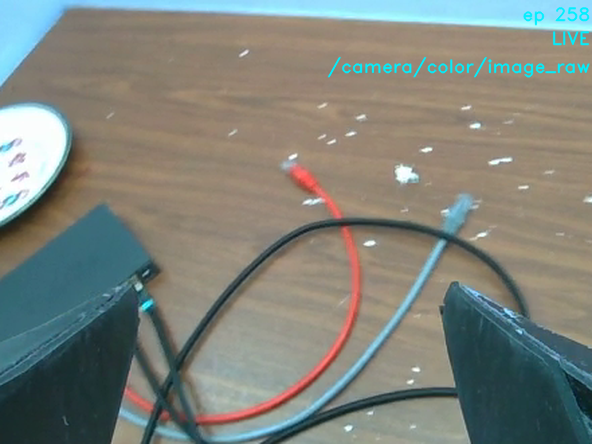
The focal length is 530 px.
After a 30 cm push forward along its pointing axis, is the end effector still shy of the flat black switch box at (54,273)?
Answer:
Nope.
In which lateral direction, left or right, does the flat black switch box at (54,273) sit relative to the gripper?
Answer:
Left.
